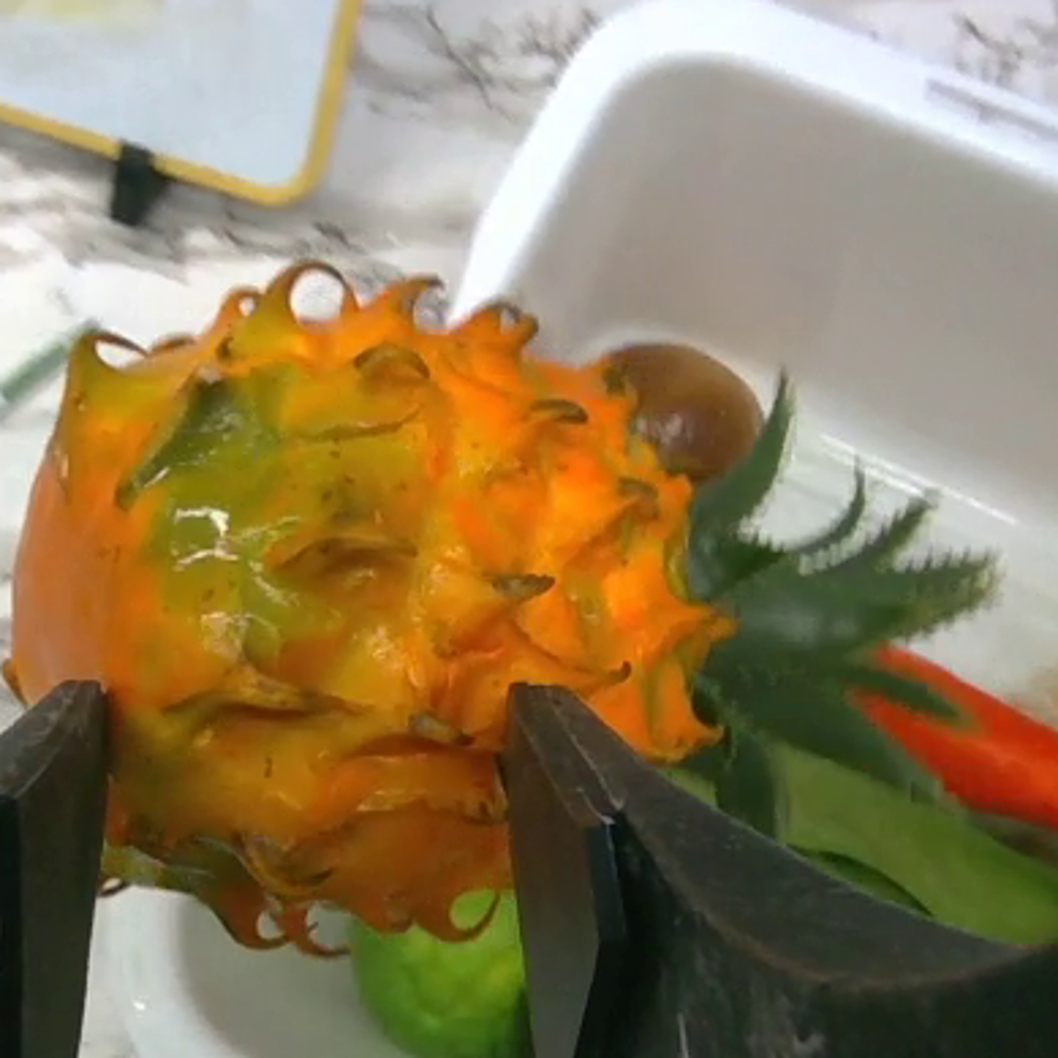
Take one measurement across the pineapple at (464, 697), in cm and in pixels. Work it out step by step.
Actual span ≈ 7.6 cm
Edge pixels: (398, 928), (560, 366)
Span in the image = √((560 - 398)² + (928 - 366)²) = 585 px
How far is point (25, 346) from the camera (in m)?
0.459
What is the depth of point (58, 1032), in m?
0.118
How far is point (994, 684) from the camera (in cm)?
40.6
